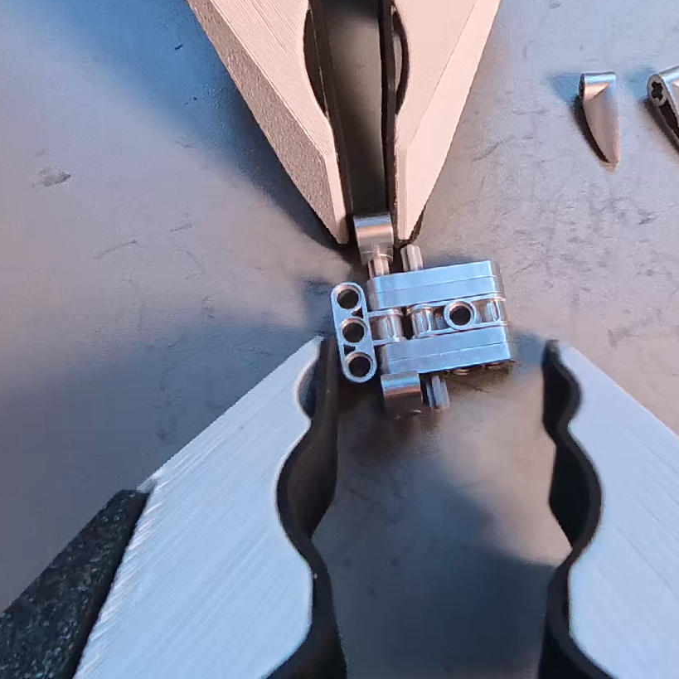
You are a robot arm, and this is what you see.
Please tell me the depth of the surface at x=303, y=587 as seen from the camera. 8 cm
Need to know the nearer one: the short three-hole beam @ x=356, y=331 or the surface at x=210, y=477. the surface at x=210, y=477
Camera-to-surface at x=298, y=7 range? 13 cm
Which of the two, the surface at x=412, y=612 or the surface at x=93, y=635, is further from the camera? the surface at x=412, y=612
